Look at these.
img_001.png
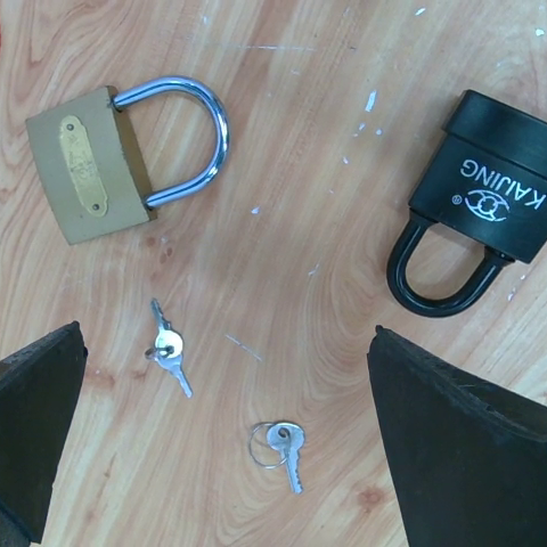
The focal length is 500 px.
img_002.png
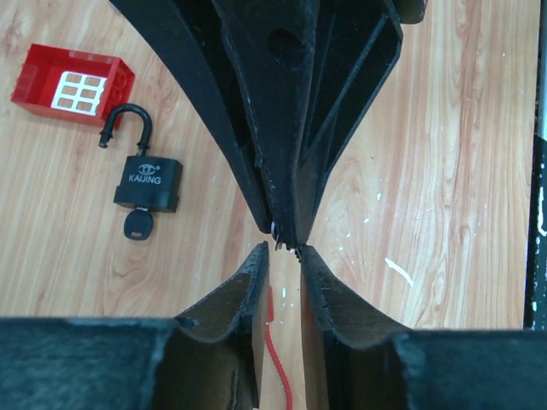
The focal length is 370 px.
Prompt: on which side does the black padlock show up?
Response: left

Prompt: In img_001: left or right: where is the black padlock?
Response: right

